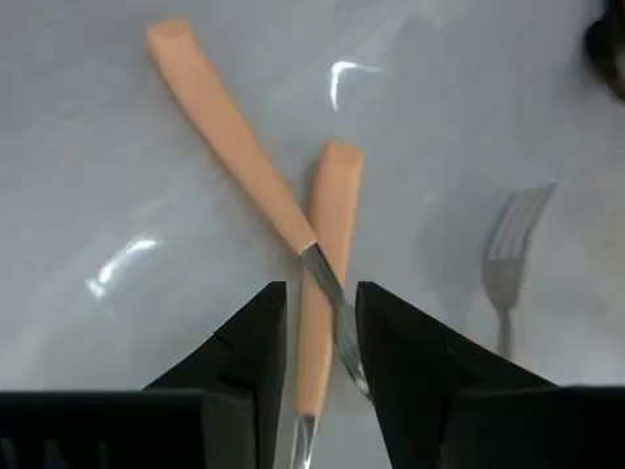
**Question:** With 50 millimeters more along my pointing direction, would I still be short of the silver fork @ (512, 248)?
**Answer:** yes

